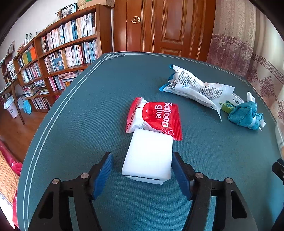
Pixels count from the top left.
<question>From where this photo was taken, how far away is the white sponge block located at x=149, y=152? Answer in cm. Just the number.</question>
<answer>10.5</answer>
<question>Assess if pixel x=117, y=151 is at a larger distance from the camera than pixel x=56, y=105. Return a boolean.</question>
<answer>false</answer>
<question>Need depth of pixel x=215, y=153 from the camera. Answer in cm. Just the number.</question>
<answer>13.3</answer>
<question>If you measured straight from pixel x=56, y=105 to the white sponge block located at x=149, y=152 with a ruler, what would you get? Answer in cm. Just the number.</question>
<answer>23.0</answer>
